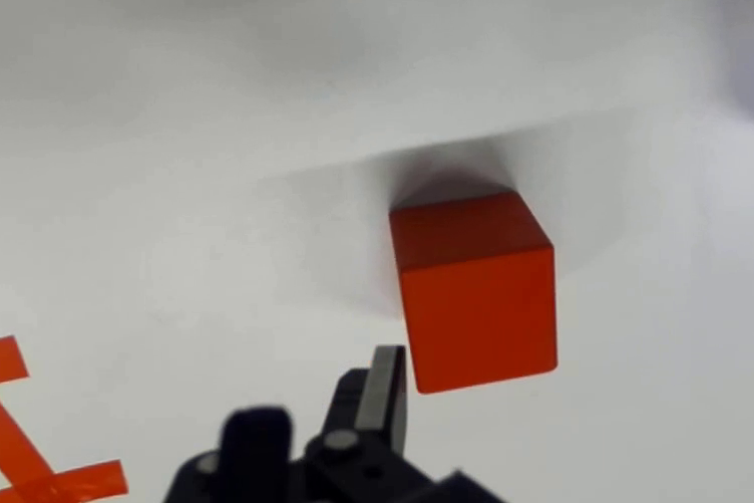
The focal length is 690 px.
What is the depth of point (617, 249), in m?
0.28
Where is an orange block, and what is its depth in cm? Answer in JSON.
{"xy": [472, 246], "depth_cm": 22.0}
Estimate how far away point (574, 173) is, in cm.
25.9
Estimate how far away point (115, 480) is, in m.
0.29
